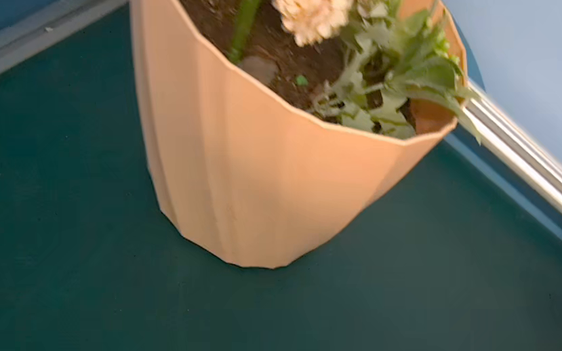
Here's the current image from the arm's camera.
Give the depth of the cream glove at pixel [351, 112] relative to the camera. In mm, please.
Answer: I don't see the cream glove anywhere in the frame.
